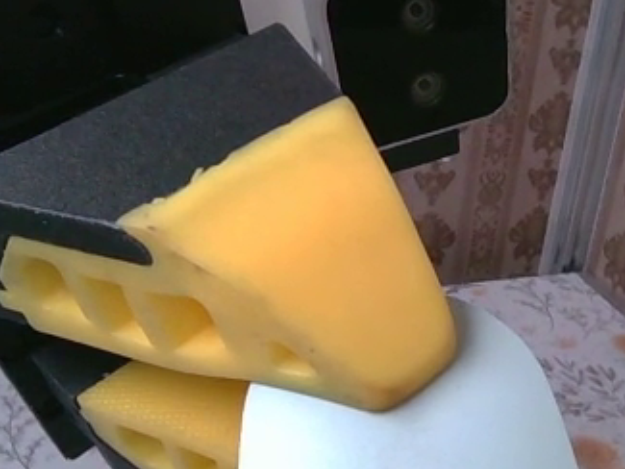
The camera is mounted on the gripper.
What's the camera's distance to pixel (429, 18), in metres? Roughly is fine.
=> The camera sees pixel (429, 18) at a depth of 0.16 metres.
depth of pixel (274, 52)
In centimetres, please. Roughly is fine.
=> The range from the camera to pixel (274, 52) is 12 centimetres.
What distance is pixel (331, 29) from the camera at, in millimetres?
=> Relative to the camera, pixel (331, 29) sits at a depth of 158 millimetres.
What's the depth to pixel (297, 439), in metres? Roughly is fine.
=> The distance from the camera to pixel (297, 439) is 0.09 metres.
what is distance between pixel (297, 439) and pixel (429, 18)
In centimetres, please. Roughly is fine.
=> The distance separating pixel (297, 439) and pixel (429, 18) is roughly 11 centimetres.
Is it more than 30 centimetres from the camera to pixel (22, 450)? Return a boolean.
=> True
